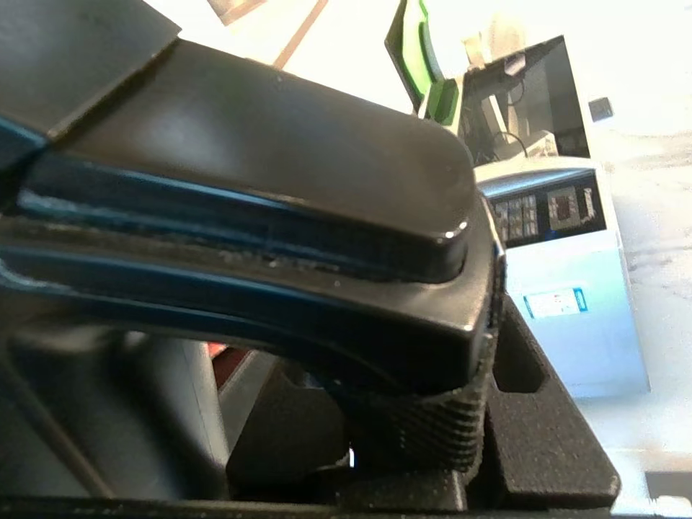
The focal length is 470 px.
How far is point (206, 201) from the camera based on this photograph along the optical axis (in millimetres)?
50

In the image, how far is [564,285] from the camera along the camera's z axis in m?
0.53

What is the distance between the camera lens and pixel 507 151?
63.3cm

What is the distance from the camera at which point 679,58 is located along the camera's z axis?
104.0cm

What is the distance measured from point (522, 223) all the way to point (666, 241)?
0.44 m

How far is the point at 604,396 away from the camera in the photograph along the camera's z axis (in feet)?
2.17

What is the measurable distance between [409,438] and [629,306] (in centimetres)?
56.3

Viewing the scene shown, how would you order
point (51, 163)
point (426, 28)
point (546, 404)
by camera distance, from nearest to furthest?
point (51, 163) → point (546, 404) → point (426, 28)

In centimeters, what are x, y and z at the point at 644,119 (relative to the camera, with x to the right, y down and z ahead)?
(65.5, -30.7, 99.0)

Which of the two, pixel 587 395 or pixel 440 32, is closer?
pixel 587 395

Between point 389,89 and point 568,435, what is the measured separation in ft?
2.44

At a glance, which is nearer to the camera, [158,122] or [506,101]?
[158,122]

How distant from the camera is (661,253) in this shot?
0.78 meters

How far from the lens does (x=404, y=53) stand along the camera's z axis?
0.79m

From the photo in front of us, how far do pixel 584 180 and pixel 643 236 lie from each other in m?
0.41

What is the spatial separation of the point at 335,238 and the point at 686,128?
113.7 centimetres

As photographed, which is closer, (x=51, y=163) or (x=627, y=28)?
(x=51, y=163)

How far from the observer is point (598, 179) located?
50.5cm

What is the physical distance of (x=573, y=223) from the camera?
19.30 inches

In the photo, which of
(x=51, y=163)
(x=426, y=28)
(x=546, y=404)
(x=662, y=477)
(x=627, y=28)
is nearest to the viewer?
(x=51, y=163)

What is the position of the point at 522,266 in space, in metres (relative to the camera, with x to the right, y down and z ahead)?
(0.200, 0.008, 0.519)

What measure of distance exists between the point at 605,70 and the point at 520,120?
704 mm

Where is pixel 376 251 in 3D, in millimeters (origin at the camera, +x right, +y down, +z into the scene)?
(3, -1, 53)
